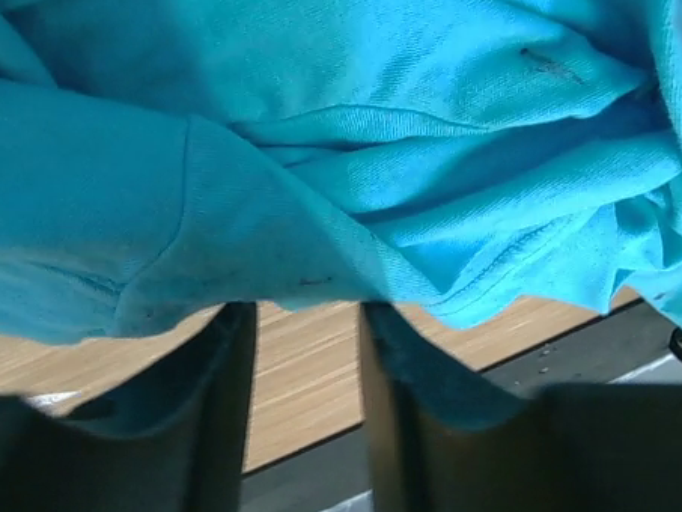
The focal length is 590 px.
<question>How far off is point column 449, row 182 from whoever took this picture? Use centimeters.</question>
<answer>approx. 13.2 cm</answer>
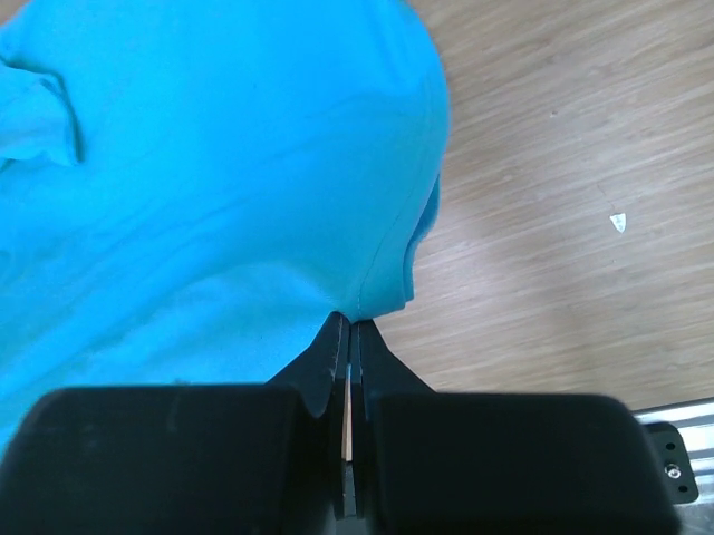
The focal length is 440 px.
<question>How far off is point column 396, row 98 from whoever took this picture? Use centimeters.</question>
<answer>approx. 31.9 cm</answer>
